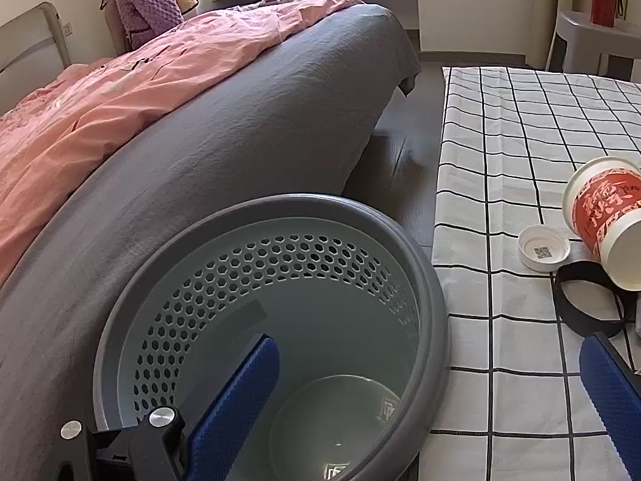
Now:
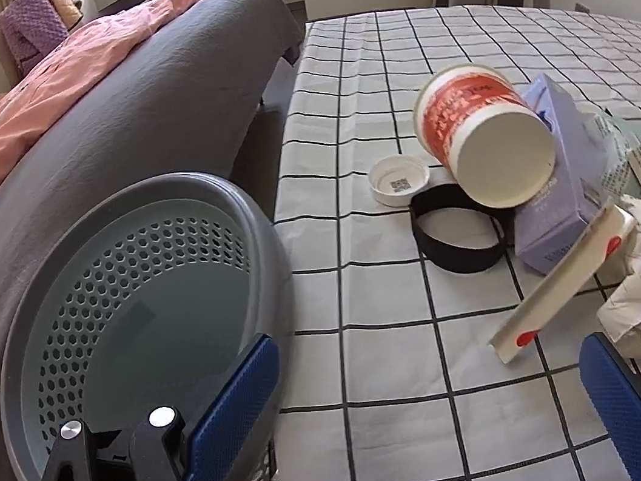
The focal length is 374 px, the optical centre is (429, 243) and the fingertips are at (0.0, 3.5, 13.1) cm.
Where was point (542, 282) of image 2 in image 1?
out of view
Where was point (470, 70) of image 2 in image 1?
[618, 165]
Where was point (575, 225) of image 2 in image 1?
out of view
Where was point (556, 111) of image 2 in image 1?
out of view
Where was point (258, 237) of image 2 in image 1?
[426, 278]
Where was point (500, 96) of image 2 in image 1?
out of view
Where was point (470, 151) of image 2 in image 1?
[621, 244]
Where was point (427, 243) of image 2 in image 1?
[567, 309]
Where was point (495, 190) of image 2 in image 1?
[631, 277]
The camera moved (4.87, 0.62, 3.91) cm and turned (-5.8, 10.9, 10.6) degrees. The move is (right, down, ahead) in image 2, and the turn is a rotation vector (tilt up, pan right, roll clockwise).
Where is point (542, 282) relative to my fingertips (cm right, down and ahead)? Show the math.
Same point in image 1: out of view, so can't triangulate
Depth by eye ~ 15.0 cm
Right of the camera ~ 4.7 cm
Down from the camera ~ 1.6 cm
Offset = (right, down, depth) - fingertips = (4.7, 1.6, 15.0) - (0.0, 3.5, 13.1) = (4.7, -1.9, 1.9) cm
Would the fingertips close on that exact spot? no
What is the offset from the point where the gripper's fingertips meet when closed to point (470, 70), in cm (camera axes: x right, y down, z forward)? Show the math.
Same point in image 1: (618, 165)
Lens distortion: too large to triangulate
Depth by eye ~ 21.0 cm
Right of the camera ~ 2.5 cm
Down from the camera ~ -10.5 cm
Offset = (right, down, depth) - fingertips = (2.5, -10.5, 21.0) - (0.0, 3.5, 13.1) = (2.5, -14.0, 7.9) cm
Would the fingertips close on that exact spot? no
